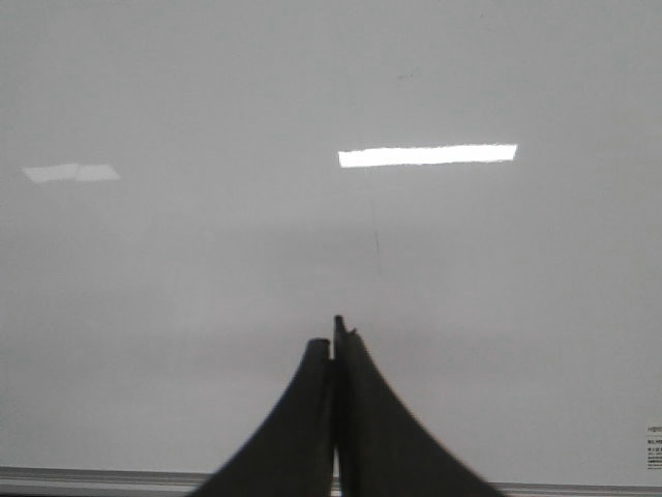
Tell me the horizontal and vertical moves to align the end effector with the small printed label at pixel (654, 434). Measure in inches. Number only. Positive means right and down.
Answer:
[7.4, 5.7]
what's the forward distance to the small printed label at pixel (654, 434) from the fingertips along the gripper's axis
Measure in inches. Number only.
Answer:
5.7
